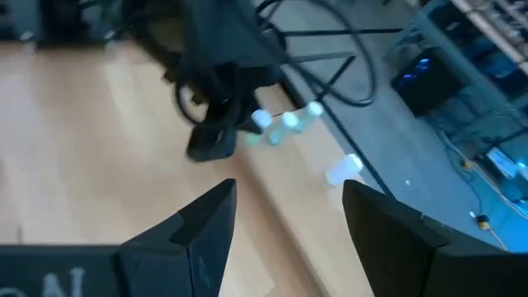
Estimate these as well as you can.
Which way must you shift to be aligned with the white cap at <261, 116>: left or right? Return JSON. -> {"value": "left"}
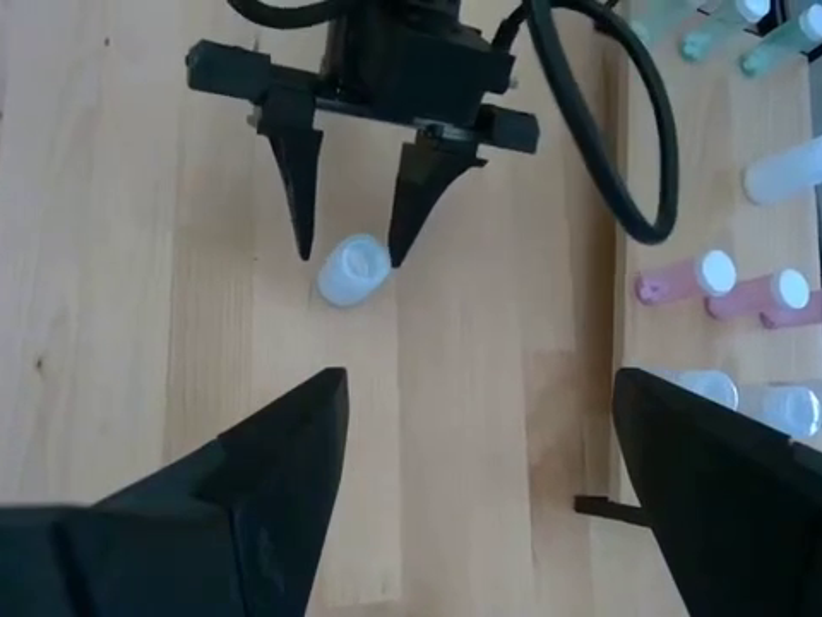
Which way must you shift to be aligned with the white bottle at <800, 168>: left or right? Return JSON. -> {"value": "right"}
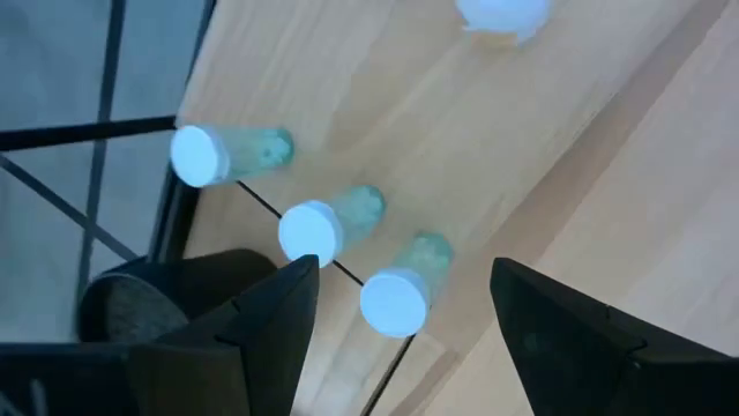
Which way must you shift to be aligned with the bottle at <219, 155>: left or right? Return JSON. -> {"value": "left"}
